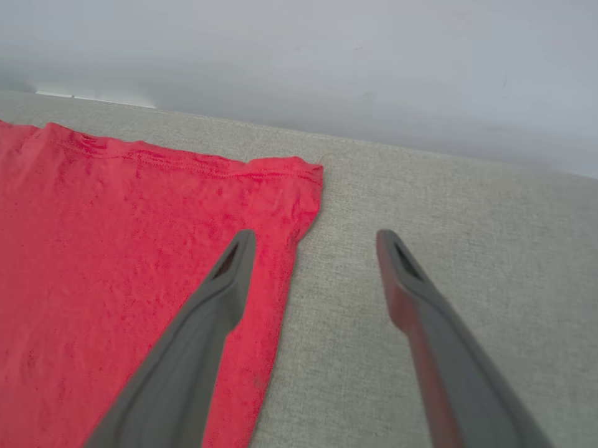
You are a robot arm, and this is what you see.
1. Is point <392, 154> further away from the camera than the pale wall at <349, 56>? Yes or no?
No
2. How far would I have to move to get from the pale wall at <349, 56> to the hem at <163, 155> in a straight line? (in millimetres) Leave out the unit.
237
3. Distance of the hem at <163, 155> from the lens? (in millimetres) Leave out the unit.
278
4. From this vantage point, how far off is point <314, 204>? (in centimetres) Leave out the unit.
24.9
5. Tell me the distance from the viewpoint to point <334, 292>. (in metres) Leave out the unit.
0.219
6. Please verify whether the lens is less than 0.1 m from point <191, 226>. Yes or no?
No
